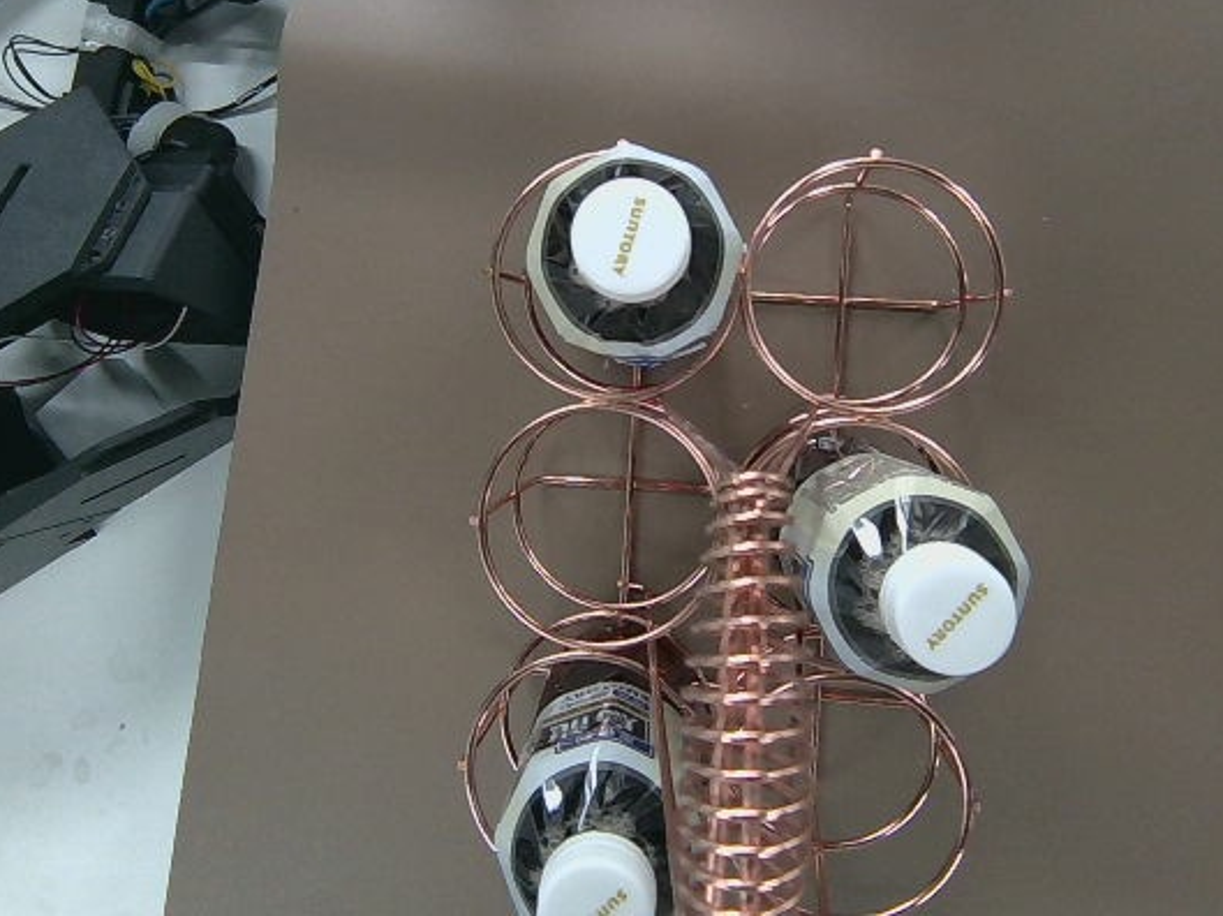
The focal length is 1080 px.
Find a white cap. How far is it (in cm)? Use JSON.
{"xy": [949, 609], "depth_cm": 27.7}
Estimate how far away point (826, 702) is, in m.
0.480
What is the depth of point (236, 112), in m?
0.602
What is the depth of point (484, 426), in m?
0.492
